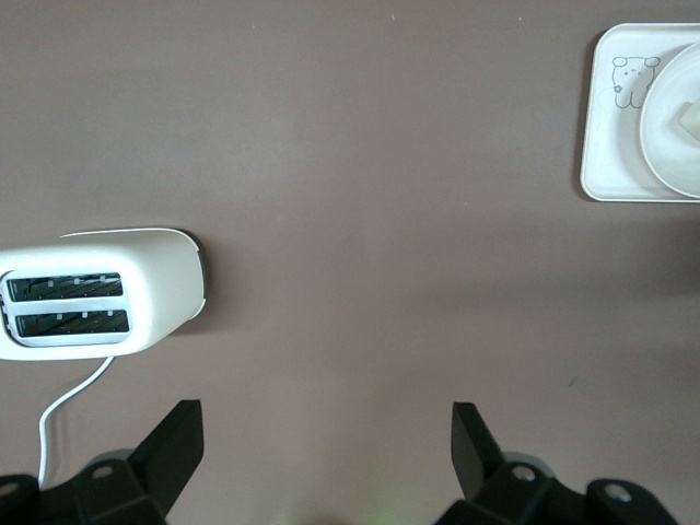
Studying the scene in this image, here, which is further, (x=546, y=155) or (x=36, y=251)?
(x=546, y=155)

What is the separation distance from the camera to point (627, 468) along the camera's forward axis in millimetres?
655

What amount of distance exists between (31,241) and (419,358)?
0.588 m

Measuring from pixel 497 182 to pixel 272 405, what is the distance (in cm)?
46.3

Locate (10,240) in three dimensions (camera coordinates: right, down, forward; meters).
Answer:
(-0.495, -0.039, 0.606)

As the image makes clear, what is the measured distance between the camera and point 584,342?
2.030ft

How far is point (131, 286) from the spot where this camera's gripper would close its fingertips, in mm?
363

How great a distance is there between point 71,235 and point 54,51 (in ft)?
0.800

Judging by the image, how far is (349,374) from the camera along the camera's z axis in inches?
25.00

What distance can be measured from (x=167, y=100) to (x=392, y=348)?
18.30 inches

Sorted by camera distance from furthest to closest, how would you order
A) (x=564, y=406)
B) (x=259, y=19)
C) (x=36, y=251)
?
1. (x=564, y=406)
2. (x=259, y=19)
3. (x=36, y=251)

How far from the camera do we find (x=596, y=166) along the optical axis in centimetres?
56.9

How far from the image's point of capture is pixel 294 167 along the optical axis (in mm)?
579

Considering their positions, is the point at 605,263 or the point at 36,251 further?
the point at 605,263

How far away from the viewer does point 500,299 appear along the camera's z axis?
23.99 inches

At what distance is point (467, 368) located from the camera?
2.066 ft

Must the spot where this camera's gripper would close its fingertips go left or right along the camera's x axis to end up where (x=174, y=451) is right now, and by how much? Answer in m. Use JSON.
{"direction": "left", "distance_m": 0.044}

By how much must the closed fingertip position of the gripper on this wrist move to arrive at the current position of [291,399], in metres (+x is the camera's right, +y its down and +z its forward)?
(-0.084, 0.140, 0.480)

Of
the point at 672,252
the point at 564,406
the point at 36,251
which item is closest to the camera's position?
the point at 36,251

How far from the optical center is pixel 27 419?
65.8 cm

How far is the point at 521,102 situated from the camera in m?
0.559

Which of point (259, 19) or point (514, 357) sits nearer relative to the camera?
point (259, 19)

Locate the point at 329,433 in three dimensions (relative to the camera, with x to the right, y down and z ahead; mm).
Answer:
(-37, 257, 654)

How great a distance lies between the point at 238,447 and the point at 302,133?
1.590 ft

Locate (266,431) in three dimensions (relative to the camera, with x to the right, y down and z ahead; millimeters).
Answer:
(-135, 255, 655)

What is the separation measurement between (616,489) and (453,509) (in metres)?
0.041

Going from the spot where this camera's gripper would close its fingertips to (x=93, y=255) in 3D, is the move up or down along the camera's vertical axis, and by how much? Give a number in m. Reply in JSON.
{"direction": "up", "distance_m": 0.075}
